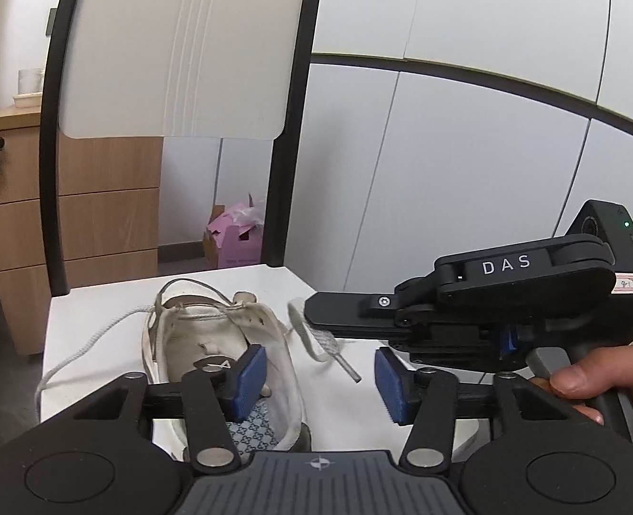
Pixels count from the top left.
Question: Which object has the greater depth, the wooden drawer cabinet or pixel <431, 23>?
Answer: wooden drawer cabinet

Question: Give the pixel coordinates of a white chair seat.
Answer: <100, 312>

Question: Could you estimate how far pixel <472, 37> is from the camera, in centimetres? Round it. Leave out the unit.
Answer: 46

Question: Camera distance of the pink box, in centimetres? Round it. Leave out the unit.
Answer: 92

